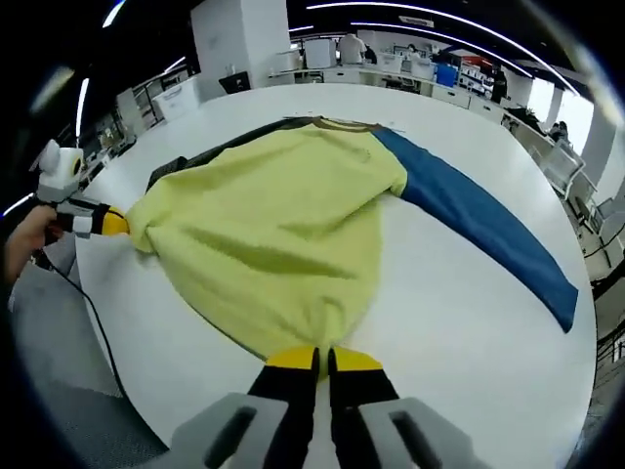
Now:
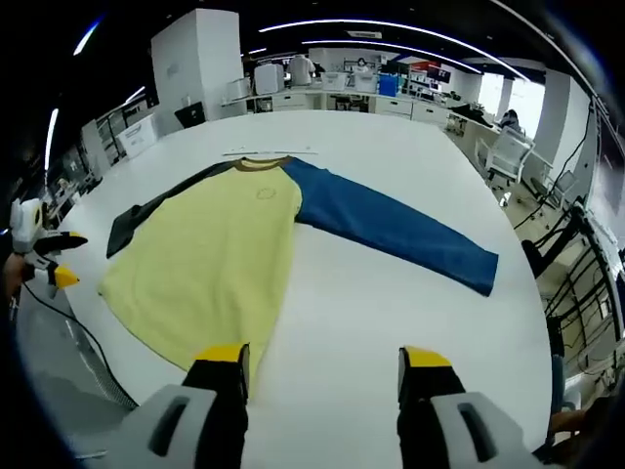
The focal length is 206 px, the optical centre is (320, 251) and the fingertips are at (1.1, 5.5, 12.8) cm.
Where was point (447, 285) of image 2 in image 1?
[534, 307]
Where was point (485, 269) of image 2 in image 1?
[566, 300]
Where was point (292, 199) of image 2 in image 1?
[391, 169]
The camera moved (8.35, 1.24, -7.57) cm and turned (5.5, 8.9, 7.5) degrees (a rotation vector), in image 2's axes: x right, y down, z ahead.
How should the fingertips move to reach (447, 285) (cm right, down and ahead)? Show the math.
In image 1: (534, 307)
Lens distortion: too large to triangulate
Estimated depth ~ 21.5 cm
Right of the camera ~ 15.5 cm
Down from the camera ~ 4.2 cm
Offset = (right, down, depth) - fingertips = (15.5, 4.2, 21.5) - (1.1, 5.5, 12.8) = (14.4, -1.3, 8.7) cm
Between the fingers? no
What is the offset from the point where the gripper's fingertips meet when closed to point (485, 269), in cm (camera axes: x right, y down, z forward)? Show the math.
In image 1: (566, 300)
Lens distortion: too large to triangulate
Estimated depth ~ 22.3 cm
Right of the camera ~ 23.4 cm
Down from the camera ~ 2.6 cm
Offset = (right, down, depth) - fingertips = (23.4, 2.6, 22.3) - (1.1, 5.5, 12.8) = (22.3, -2.9, 9.5) cm
Between the fingers? no
